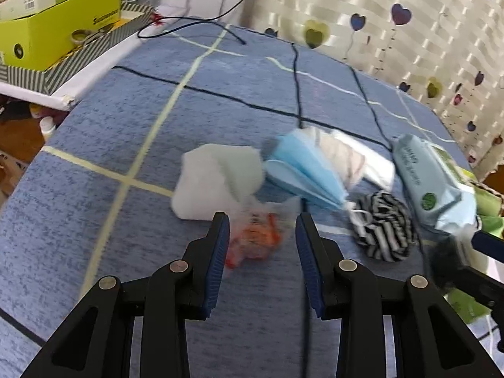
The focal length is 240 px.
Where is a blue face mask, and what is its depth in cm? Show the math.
Location: (297, 166)
Endpoints: (274, 149), (347, 193)
Apparent span = √((347 − 274)² + (193 − 149)²) = 85 px
Physical span ≈ 8.1 cm
Distance from the camera = focal length × physical span ÷ apparent span = 240 × 8.1 ÷ 85 = 22.9 cm
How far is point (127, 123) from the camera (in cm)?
22.8
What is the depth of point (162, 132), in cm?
23.6
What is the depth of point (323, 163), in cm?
21.6
